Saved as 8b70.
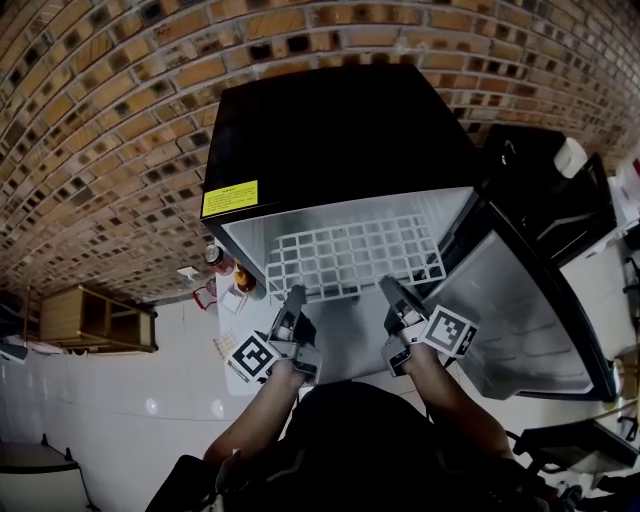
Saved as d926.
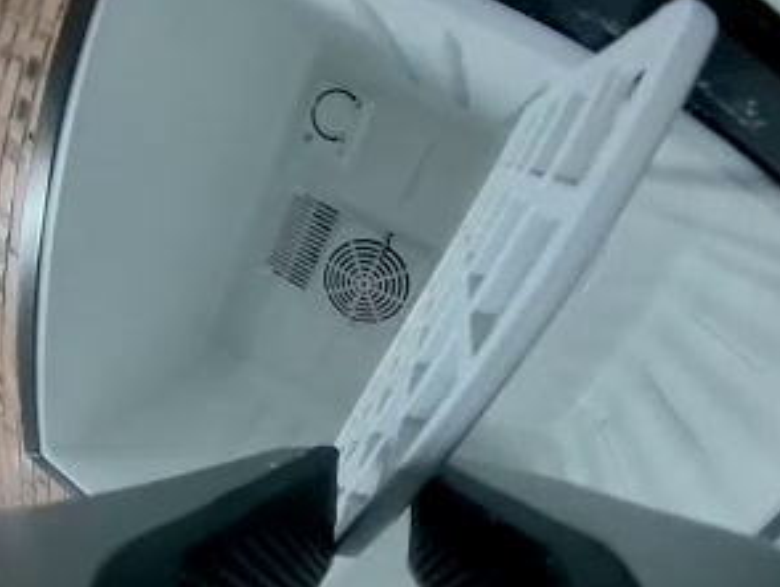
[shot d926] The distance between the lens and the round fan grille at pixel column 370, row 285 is 35.9 centimetres.
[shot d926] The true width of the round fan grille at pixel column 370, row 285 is 8.2 centimetres.
